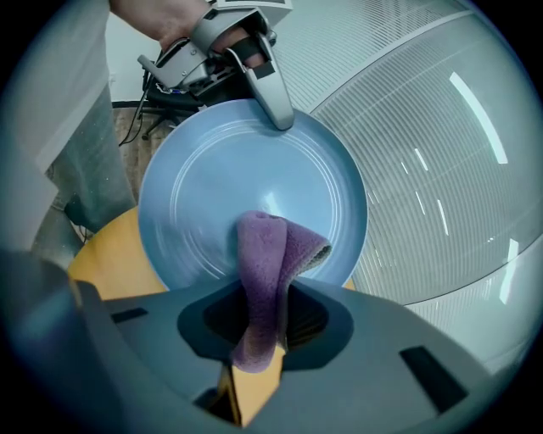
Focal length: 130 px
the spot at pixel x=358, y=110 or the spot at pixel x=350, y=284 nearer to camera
spot at pixel x=358, y=110
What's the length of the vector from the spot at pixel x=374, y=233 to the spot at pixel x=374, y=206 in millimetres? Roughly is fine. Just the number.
123
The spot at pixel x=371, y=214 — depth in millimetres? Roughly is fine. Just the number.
470
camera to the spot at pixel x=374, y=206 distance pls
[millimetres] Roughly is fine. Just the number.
455
